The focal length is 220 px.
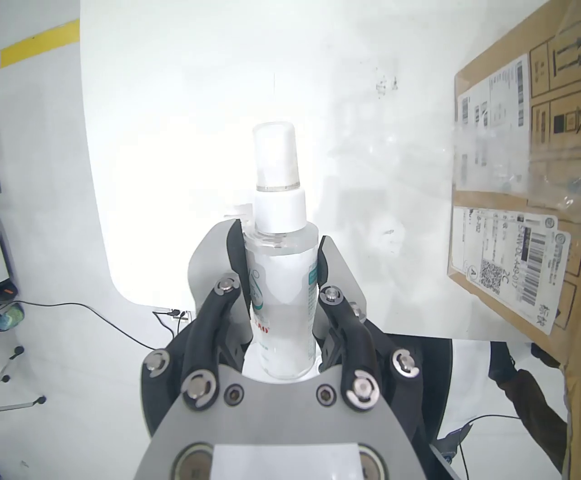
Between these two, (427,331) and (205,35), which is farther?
(427,331)

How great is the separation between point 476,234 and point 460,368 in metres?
0.634

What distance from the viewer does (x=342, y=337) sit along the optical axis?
0.075 meters

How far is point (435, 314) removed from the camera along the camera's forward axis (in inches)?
11.44

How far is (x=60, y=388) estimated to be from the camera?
4.759 feet

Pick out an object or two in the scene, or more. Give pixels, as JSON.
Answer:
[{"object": "clear spray bottle", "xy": [282, 282]}]

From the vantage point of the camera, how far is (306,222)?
0.377ft

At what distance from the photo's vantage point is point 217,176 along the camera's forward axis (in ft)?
0.941

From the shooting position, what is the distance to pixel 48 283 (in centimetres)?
120.1

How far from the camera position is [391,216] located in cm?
26.8

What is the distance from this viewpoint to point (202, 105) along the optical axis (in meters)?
0.266

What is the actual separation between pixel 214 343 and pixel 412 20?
1.133 ft

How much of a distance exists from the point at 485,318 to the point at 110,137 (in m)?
0.584

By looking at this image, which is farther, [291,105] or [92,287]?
[92,287]

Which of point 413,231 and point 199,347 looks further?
point 413,231

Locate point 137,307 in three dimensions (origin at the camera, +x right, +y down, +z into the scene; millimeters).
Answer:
(-774, 348, 1128)

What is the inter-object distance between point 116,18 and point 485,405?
128.2cm

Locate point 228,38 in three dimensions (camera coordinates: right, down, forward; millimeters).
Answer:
(-63, -238, 239)
